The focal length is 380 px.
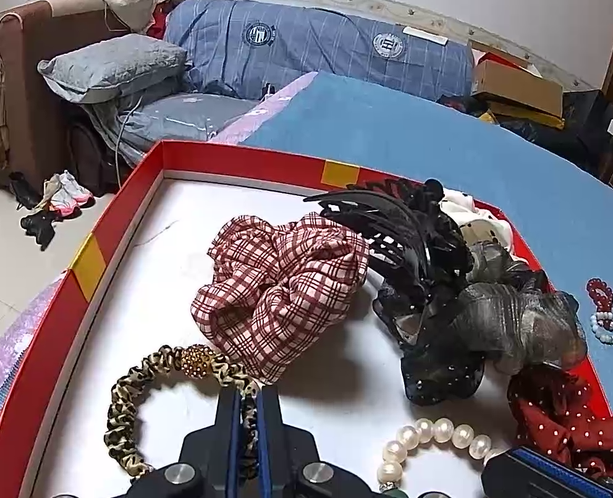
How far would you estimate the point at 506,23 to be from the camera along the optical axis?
142.3 cm

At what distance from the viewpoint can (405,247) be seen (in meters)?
0.155

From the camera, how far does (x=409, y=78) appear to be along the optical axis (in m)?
1.472

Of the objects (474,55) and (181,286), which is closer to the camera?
(181,286)

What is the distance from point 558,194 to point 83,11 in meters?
1.770

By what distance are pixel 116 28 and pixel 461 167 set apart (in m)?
1.760

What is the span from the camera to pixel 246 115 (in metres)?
0.410

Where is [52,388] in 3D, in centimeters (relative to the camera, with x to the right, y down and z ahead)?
(-9.1, 4.9, 10.8)

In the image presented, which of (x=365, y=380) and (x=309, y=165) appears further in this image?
(x=309, y=165)

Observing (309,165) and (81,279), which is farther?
(309,165)

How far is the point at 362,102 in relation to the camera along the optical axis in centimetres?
53.3

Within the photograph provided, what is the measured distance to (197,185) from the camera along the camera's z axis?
249 mm

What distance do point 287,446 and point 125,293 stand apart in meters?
0.114

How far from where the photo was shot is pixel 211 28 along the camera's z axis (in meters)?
1.567

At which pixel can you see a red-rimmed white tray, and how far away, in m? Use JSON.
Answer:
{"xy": [129, 208], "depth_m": 0.192}

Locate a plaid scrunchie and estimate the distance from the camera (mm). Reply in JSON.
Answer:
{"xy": [283, 288], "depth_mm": 129}

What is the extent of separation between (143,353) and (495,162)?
494mm

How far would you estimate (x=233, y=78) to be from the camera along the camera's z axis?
1594 millimetres

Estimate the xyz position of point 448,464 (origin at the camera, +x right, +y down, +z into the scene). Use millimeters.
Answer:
(62, 84, 130)

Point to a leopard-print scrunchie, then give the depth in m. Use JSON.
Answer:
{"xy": [129, 418], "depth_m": 0.113}
